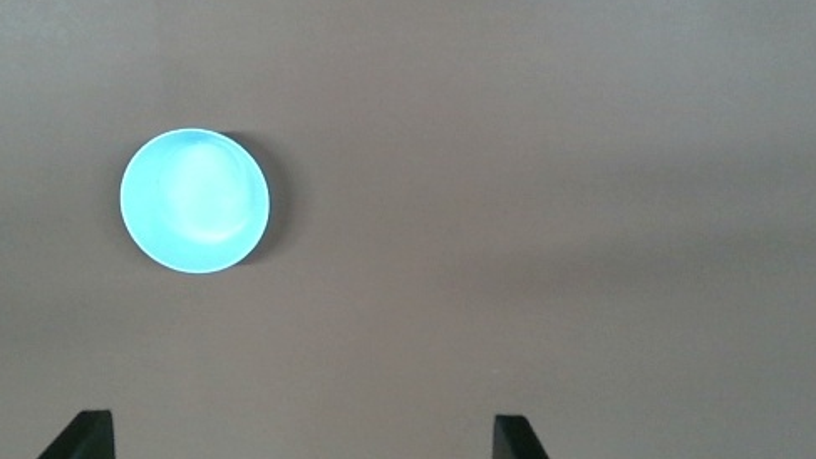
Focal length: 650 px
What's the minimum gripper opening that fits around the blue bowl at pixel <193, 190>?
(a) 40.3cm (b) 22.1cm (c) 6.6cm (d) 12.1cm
(d) 12.1cm

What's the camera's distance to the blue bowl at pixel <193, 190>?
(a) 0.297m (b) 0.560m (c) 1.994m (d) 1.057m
(b) 0.560m

